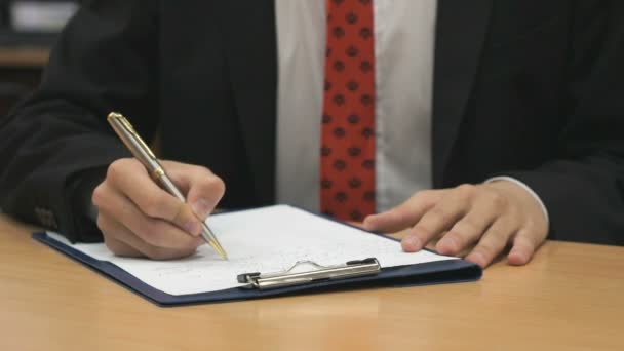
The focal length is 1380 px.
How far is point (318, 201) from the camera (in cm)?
143.7
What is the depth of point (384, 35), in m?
1.401
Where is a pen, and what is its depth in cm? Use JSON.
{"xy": [155, 168], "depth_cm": 104.9}
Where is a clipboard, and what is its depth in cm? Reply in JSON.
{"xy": [285, 279], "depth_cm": 95.8}
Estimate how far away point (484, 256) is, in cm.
104.8
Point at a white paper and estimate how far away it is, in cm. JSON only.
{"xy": [261, 248], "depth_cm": 105.3}
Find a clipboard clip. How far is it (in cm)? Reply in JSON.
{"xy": [309, 274], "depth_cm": 96.4}
